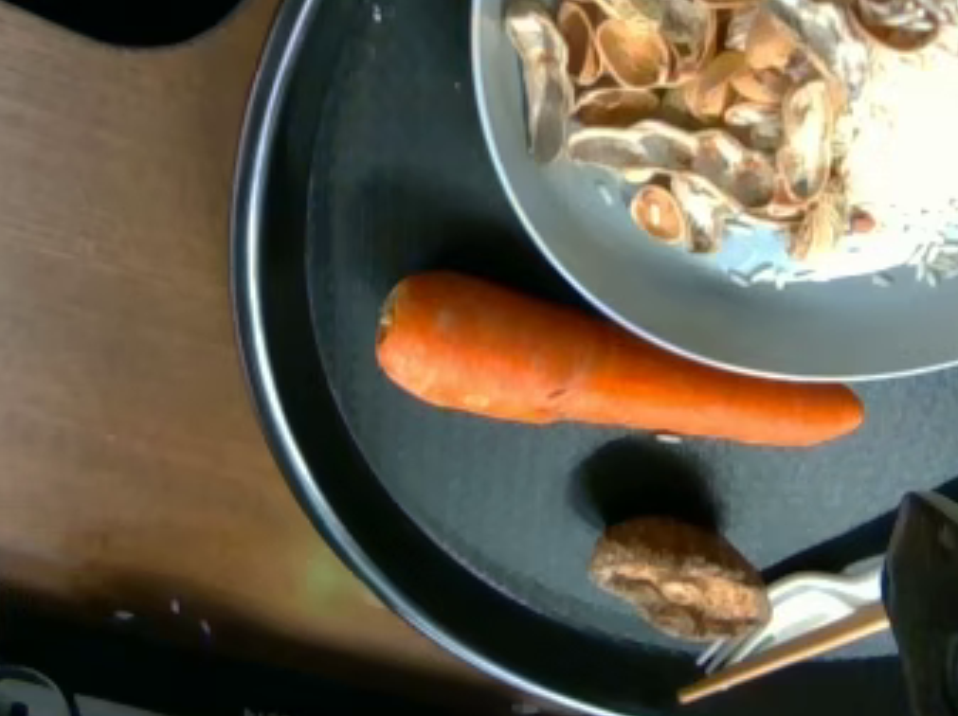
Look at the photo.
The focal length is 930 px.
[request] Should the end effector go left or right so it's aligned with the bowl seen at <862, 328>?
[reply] Confirmed: right.
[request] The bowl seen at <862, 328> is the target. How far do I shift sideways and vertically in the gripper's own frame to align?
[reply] Go 10.5 centimetres to the right and 5.4 centimetres down.
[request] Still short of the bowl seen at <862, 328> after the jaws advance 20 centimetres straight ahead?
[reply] no
